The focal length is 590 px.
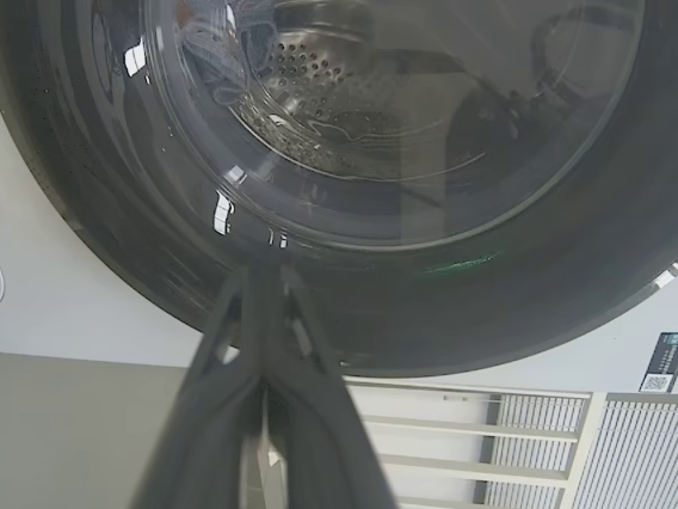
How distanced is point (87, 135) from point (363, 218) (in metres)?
0.192

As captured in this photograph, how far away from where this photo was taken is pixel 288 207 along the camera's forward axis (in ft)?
1.371

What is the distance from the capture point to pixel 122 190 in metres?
0.370

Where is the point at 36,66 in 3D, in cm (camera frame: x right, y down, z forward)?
(-18.2, -11.2, 32.4)

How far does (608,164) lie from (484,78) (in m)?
0.088

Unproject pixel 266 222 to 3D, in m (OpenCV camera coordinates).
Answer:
(-0.051, -0.022, 0.406)

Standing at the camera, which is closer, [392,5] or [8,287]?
[392,5]

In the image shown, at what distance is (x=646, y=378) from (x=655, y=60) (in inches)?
10.03

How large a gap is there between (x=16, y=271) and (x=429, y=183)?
348 mm

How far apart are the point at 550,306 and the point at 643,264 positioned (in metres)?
0.059

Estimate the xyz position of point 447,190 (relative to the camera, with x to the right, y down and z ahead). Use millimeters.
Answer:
(71, -43, 397)

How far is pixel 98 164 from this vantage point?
0.358 m

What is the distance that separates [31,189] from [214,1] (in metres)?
0.203

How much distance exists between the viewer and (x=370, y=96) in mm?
386

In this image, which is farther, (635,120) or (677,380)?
(677,380)

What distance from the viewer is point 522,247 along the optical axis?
389 mm

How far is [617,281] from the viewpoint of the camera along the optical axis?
1.239 ft

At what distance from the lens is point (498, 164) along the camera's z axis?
38.1 centimetres

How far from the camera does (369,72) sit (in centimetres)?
37.9

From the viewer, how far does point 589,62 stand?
1.112 feet
